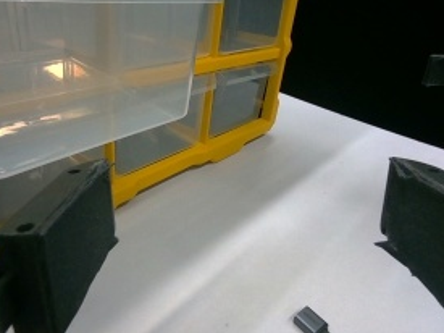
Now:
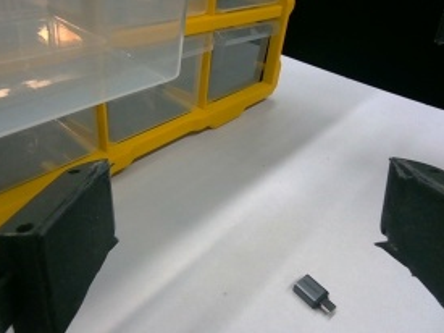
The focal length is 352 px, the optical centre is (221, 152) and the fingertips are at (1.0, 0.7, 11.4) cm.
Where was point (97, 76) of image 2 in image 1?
[109, 114]
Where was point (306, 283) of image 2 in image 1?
[307, 315]
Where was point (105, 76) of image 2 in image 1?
[116, 114]
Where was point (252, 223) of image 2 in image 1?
[253, 255]
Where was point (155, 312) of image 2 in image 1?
out of view
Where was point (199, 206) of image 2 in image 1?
[201, 238]
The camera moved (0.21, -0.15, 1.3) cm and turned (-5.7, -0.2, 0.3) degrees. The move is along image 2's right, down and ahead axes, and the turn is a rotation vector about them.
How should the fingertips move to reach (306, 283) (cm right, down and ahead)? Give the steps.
In image 1: (307, 315)
Lens distortion: small
Without the rotation = (307, 315) rotated by (5.7, 0.2, -0.3) degrees = (306, 274)
Disparity in y = 274 - 283 = -9 px, too small to triangulate
Estimated depth ~ 22.8 cm
Right of the camera = (x - centre x) * depth / focal length = (306 - 221) * 22.8 / 352 = 5.5 cm
Down from the camera = (y - centre y) * depth / focal length = (283 - 152) * 22.8 / 352 = 8.5 cm
Offset = (right, down, depth) - fingertips = (5.5, 8.5, 22.8) - (1.0, 0.7, 11.4) = (4.5, 7.8, 11.4) cm
Between the fingers? no
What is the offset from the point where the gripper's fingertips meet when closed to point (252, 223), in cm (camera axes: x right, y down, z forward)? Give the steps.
In image 1: (253, 255)
Lens distortion: small
Without the rotation = (253, 255) rotated by (5.7, 0.2, -0.3) degrees = (254, 218)
Disparity in y = 218 - 223 = -5 px, too small to triangulate
Estimated depth ~ 27.7 cm
Right of the camera = (x - centre x) * depth / focal length = (252 - 221) * 27.7 / 352 = 2.4 cm
Down from the camera = (y - centre y) * depth / focal length = (223 - 152) * 27.7 / 352 = 5.6 cm
Offset = (right, down, depth) - fingertips = (2.4, 5.6, 27.7) - (1.0, 0.7, 11.4) = (1.4, 4.9, 16.3) cm
Between the fingers? no
